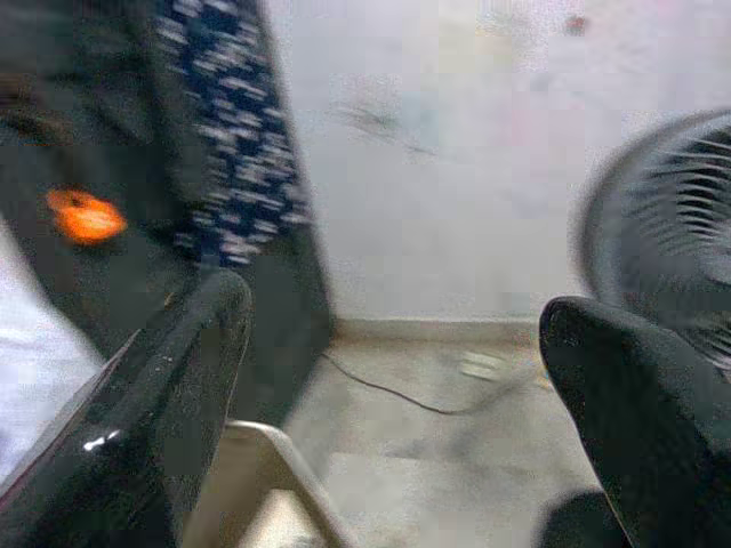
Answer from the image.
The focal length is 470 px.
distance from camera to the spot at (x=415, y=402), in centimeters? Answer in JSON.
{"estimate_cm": 122.1}
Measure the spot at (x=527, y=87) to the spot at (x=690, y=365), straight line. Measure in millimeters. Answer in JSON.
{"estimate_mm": 1169}
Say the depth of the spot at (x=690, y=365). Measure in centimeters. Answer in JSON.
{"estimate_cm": 6.6}
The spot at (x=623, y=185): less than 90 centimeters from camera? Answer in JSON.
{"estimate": true}
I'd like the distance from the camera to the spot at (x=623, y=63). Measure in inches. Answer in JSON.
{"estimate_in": 40.2}
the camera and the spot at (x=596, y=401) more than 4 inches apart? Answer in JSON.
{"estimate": false}
